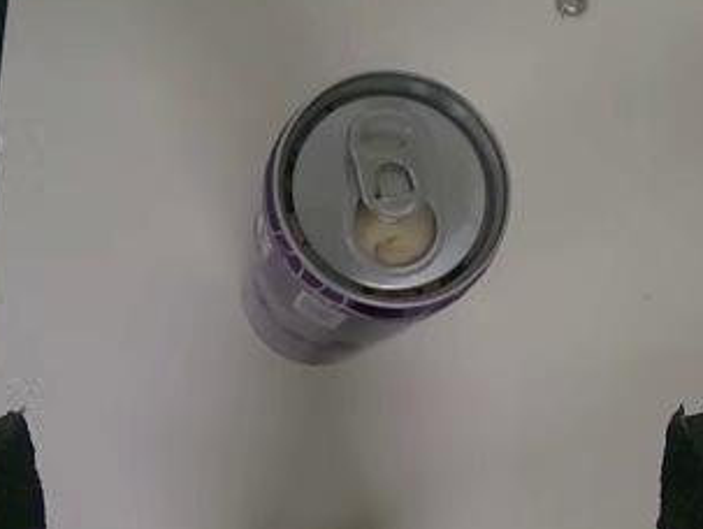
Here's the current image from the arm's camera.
Between pixel 323,96 and pixel 158,172, the one more in the foreground is pixel 323,96.
The depth at pixel 263,286 is 26 cm.
From the lens, pixel 258,73 is about 37 cm away.
The distance between the lens and pixel 175,497 is 33 cm.
By my estimate, pixel 151,66 is 36 cm from the camera.
Relative to the camera, pixel 256,309 sits at a depth of 32 cm.
The distance separating pixel 256,309 and pixel 263,286 is roughly 6 cm.
